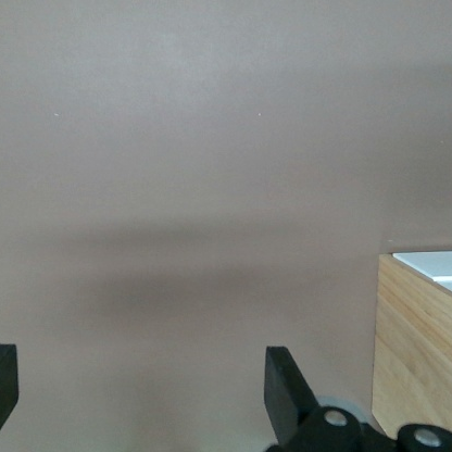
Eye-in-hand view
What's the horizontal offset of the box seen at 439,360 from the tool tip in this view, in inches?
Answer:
11.9 inches to the right or so.
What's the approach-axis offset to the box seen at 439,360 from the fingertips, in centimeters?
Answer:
Around 27.9 centimeters to go.
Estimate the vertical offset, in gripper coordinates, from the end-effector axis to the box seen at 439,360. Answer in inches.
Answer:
Move 5.6 inches down.
